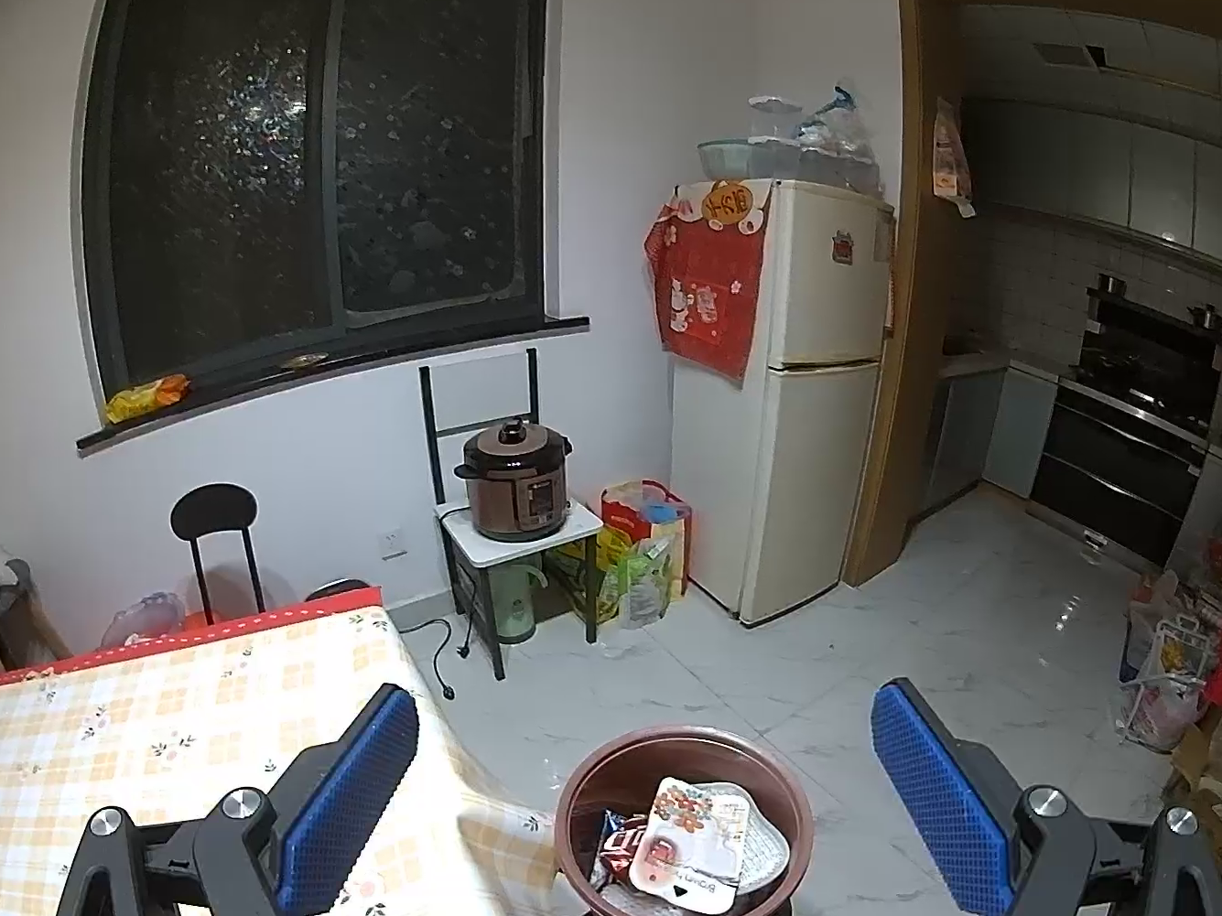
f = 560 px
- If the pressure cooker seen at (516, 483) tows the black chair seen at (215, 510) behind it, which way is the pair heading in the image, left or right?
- Right.
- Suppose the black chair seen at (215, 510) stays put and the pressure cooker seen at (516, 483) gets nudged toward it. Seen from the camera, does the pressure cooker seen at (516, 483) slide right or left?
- Left.
